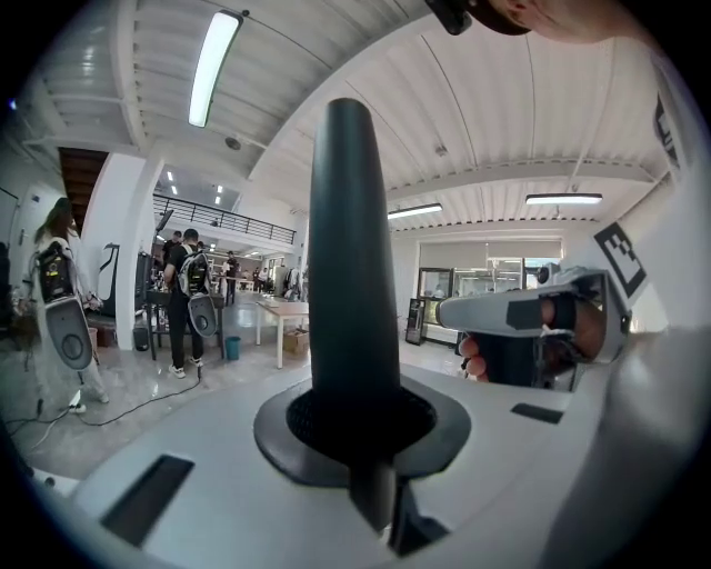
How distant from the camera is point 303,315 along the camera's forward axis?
83.84 inches

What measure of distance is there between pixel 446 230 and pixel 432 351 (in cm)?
275.5

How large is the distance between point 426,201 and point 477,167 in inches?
47.59

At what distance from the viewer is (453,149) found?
1.47 meters

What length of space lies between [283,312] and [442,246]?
3847 millimetres

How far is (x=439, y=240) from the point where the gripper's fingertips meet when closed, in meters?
4.43

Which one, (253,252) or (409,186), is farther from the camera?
(253,252)

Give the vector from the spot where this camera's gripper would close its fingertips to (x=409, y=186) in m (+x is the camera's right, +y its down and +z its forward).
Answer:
(0.822, -1.500, 2.247)

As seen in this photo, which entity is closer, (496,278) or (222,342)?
(222,342)

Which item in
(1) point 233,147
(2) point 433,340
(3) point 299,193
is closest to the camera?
(1) point 233,147

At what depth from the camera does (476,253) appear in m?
3.42

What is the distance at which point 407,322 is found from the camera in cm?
393.0

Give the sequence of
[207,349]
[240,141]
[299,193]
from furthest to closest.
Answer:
1. [299,193]
2. [207,349]
3. [240,141]

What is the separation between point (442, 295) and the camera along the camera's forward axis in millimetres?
3816

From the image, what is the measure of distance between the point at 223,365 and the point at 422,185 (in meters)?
3.64

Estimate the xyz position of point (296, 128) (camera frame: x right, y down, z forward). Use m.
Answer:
(-0.675, -1.694, 1.446)

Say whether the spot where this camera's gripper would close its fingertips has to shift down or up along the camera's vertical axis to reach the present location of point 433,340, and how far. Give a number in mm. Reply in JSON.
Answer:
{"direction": "down", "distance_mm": 1486}

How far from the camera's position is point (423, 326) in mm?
3746

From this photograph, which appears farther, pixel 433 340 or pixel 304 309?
pixel 433 340

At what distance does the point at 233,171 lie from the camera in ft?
6.38

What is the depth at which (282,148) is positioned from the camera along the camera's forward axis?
69.39 inches

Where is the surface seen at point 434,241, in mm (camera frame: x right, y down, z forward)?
(2010, -947, 3996)

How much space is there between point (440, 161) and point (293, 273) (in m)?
6.42

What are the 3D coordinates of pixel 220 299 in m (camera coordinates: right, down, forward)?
(-1.702, 0.262, 1.762)

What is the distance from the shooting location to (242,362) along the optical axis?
1.79m

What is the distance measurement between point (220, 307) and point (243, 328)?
80.7 cm

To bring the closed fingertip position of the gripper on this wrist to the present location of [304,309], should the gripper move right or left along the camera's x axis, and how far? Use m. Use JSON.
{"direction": "left", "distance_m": 0.779}
